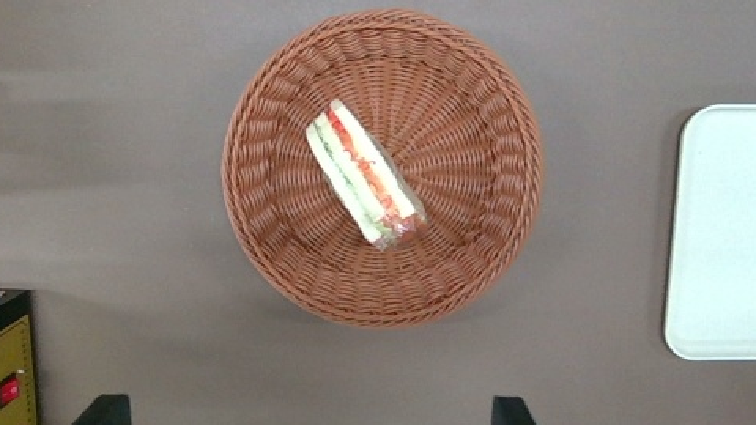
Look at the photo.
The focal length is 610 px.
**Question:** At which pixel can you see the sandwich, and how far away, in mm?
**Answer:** (364,175), 518 mm

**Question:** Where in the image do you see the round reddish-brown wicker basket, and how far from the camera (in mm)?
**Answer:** (484,123), 588 mm

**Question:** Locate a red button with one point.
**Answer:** (3,391)

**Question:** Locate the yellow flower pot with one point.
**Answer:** The camera can't see the yellow flower pot from here.

